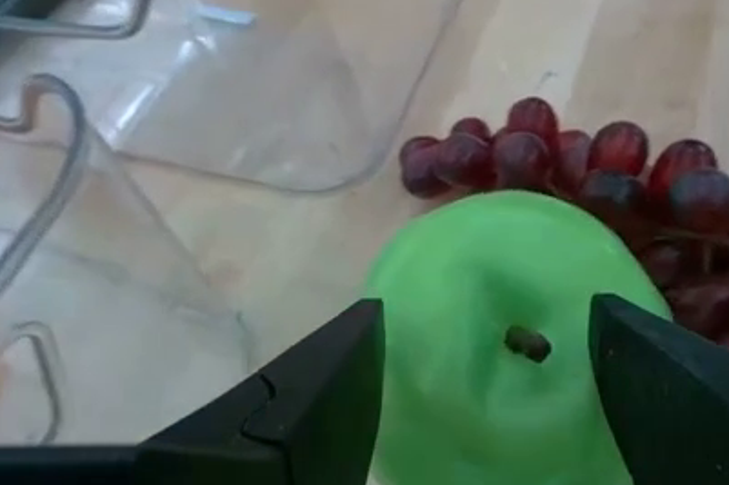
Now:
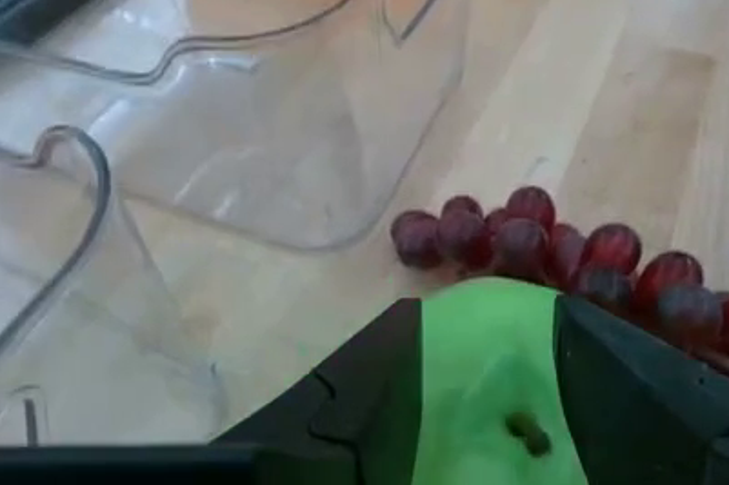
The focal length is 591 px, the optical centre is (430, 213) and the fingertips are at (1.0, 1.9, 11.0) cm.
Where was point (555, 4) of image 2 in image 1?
out of view
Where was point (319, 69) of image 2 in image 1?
[310, 14]
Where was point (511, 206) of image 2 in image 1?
[512, 121]
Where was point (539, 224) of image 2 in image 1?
[537, 134]
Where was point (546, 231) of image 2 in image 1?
[544, 140]
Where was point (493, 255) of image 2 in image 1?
[497, 173]
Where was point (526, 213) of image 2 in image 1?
[527, 126]
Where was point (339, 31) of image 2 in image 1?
out of view
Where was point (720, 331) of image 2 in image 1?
out of view
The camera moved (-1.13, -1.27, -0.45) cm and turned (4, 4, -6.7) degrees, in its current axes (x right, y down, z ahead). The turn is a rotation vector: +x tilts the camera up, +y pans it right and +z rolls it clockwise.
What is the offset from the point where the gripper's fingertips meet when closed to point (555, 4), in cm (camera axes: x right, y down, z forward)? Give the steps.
In image 1: out of view, so can't triangulate
Depth by eye ≈ 33.2 cm
Right of the camera = (x - centre x) × depth / focal length = (555 - 430) × 33.2 / 591 = 7.0 cm
Down from the camera = (y - centre y) × depth / focal length = (4 - 213) × 33.2 / 591 = -11.7 cm
From the fingertips = (right, down, depth) - fingertips = (7.0, -11.7, 33.2) - (1.0, 1.9, 11.0) = (6.0, -13.6, 22.2) cm
Between the fingers? no
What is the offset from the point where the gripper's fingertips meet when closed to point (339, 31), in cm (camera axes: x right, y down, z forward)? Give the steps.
In image 1: out of view, so can't triangulate
Depth by eye ≈ 15.8 cm
Right of the camera = (x - centre x) × depth / focal length = (339 - 430) × 15.8 / 591 = -2.4 cm
Down from the camera = (y - centre y) × depth / focal length = (31 - 213) × 15.8 / 591 = -4.9 cm
From the fingertips = (right, down, depth) - fingertips = (-2.4, -4.9, 15.8) - (1.0, 1.9, 11.0) = (-3.4, -6.8, 4.8) cm
Between the fingers? no
